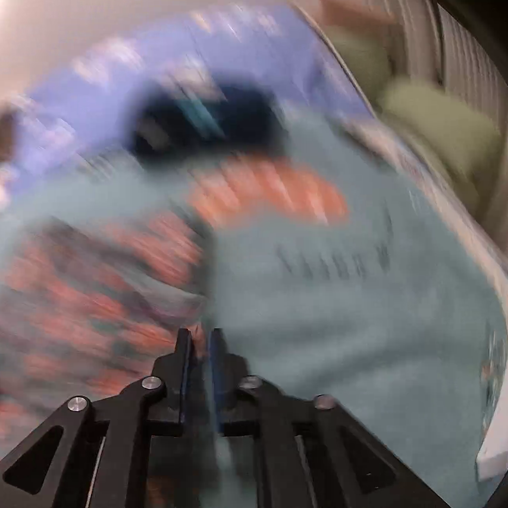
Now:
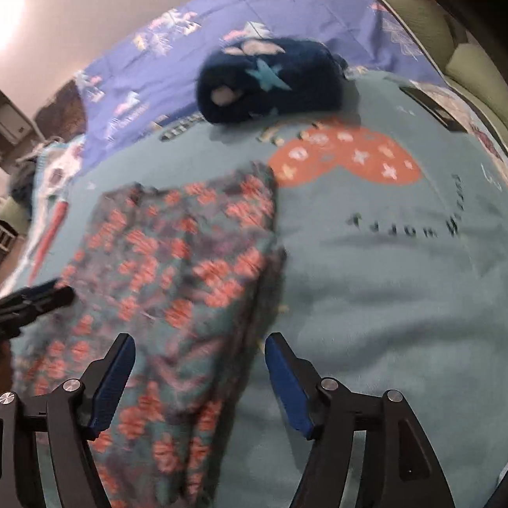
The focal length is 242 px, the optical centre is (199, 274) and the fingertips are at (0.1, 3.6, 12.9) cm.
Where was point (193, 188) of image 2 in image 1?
[119, 228]
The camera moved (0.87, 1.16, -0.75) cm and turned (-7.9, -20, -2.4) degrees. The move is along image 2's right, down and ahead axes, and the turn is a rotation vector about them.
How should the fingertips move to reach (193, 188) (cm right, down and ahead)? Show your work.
Match in image 1: (119, 228)
Lens distortion: too large to triangulate
Depth by eye ≈ 22.0 cm
Right of the camera ≈ -0.6 cm
Down from the camera ≈ -8.2 cm
Offset = (right, down, depth) - fingertips = (-0.6, -8.2, 22.0) - (0.1, 3.6, 12.9) = (-0.7, -11.8, 9.1) cm
Is that point where the fingertips would close? no
